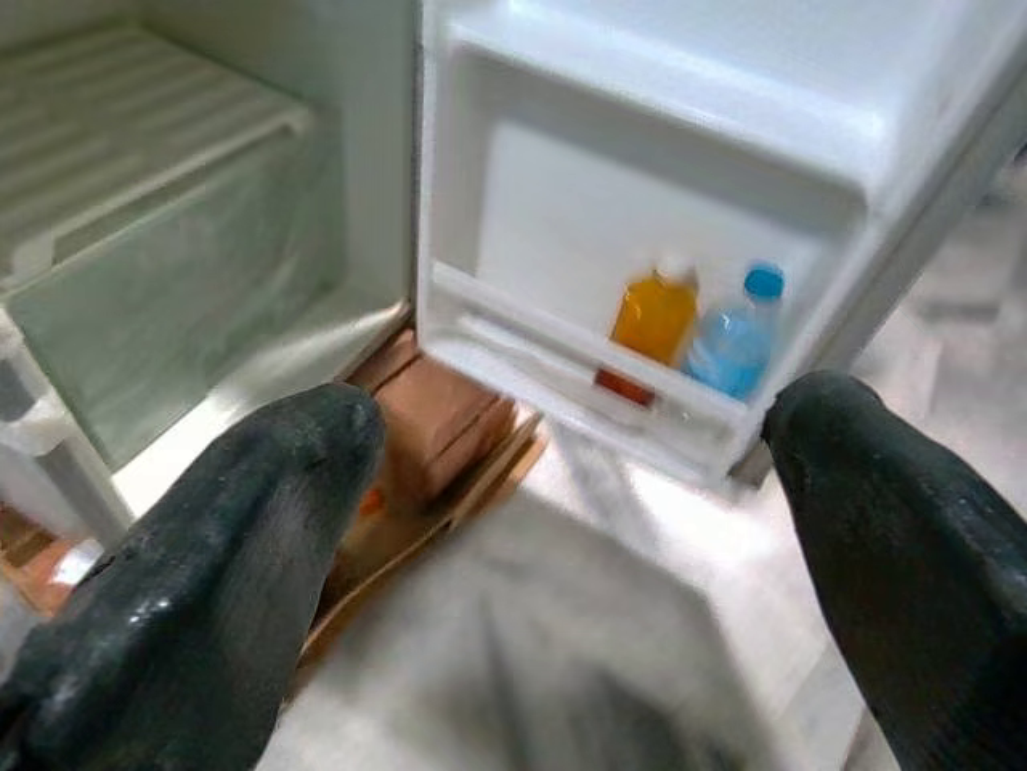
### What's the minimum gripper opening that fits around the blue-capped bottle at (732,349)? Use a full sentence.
The real width of the blue-capped bottle at (732,349) is roughly 50 mm.

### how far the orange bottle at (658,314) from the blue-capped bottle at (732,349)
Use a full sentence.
A string stretched from the orange bottle at (658,314) to the blue-capped bottle at (732,349) would measure 59 mm.

